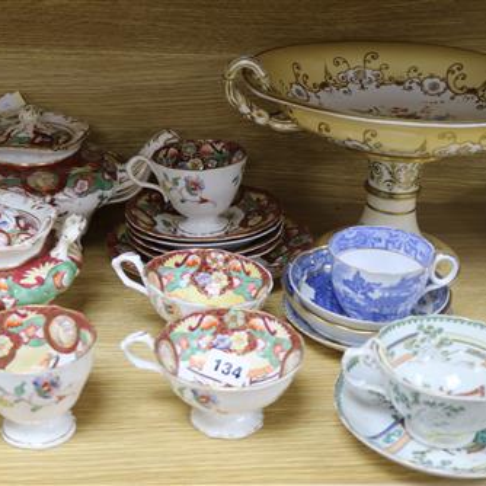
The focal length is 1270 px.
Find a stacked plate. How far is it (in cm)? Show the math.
Location: (237, 236)
Edge pixels: (115, 229), (310, 236)
Size in the image = √((310 - 115)² + (236 - 229)²) = 195 px
True size ≈ 15.5 cm
Depth = focal length × true size / size in the image = 1270 × 15.5 / 195 = 100.9 cm
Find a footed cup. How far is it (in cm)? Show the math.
Location: (224, 365)
Edge pixels: (124, 352), (294, 374)
Size in the image = √((294 - 124)² + (374 - 352)²) = 171 px
True size ≈ 11.6 cm
Depth = focal length × true size / size in the image = 1270 × 11.6 / 171 = 86.2 cm
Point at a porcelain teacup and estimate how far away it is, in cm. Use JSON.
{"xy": [441, 376], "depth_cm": 85.0}
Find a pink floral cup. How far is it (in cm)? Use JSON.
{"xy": [26, 370], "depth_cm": 85.4}
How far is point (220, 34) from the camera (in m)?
1.047
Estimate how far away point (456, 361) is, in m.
0.850
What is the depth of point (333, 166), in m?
1.116
